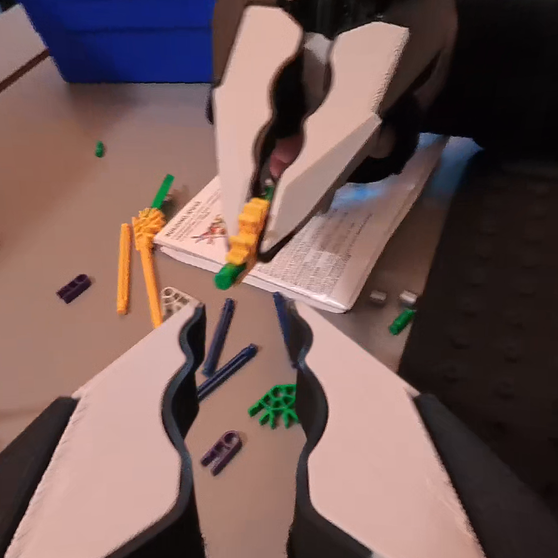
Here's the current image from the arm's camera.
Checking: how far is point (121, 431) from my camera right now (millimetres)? 79 millimetres
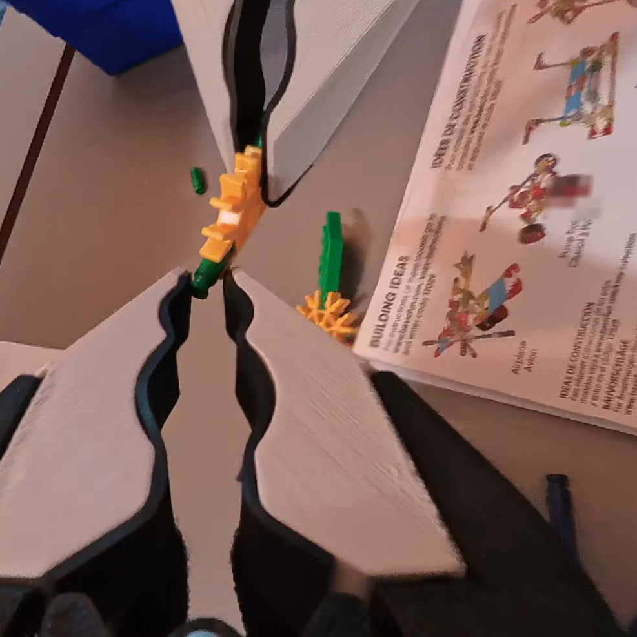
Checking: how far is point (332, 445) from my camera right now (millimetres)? 82 millimetres
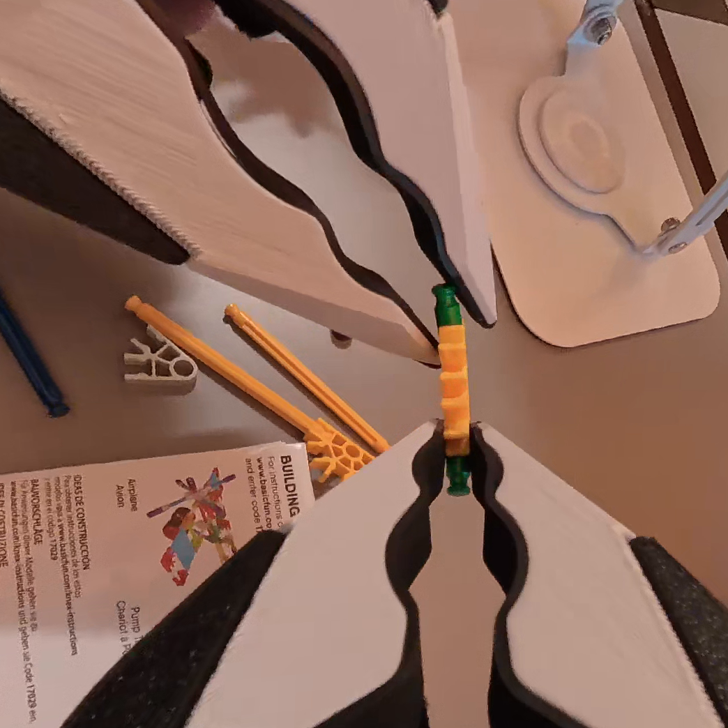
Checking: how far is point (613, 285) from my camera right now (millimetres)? 317 millimetres
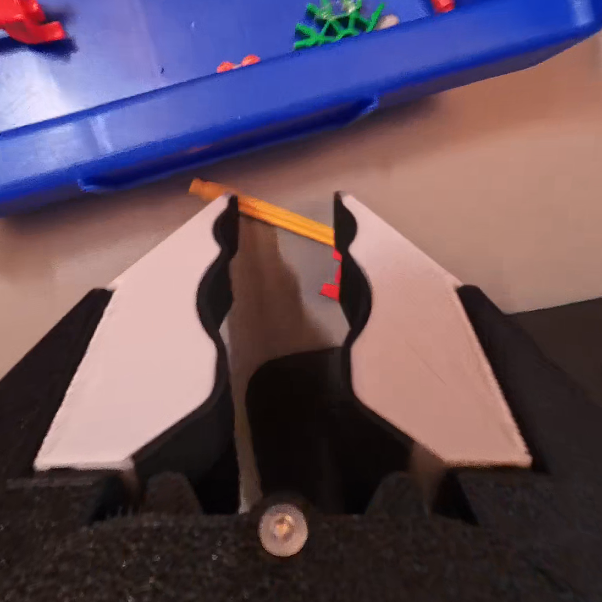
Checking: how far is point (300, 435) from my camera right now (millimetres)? 162 millimetres
